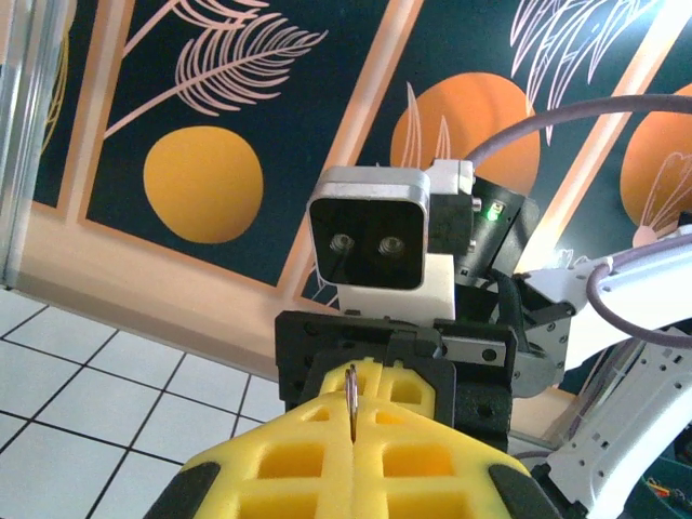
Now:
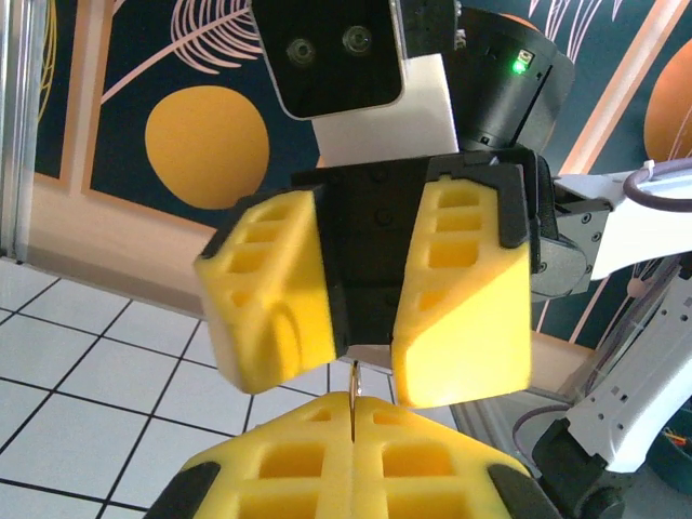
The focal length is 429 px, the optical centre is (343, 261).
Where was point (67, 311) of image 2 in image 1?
[52, 339]
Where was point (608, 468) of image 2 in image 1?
[588, 516]
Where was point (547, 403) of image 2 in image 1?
[530, 449]
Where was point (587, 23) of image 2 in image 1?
[566, 83]
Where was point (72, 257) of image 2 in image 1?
[62, 285]
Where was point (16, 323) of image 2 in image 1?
[1, 350]
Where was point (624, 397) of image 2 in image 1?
[605, 443]
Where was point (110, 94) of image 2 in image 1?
[113, 130]
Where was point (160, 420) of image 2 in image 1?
[137, 453]
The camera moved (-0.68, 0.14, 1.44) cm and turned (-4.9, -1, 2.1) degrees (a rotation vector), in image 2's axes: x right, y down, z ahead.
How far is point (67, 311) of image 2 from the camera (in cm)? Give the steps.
In image 1: (52, 339)
Lens distortion: small
Corrected for the turn = (52, 339) rotated by (4.9, 1, -2.1) degrees = (69, 311)
Disparity in x = 69 - 67 = 2 px, too small to triangulate
Depth by eye ≈ 54.3 cm
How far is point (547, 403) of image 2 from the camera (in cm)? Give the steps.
In image 1: (530, 449)
Lens distortion: small
Corrected for the turn = (530, 449) rotated by (4.9, 1, -2.1) degrees = (539, 401)
Disparity in x = 539 - 547 = -8 px, too small to triangulate
Depth by eye ≈ 77.6 cm
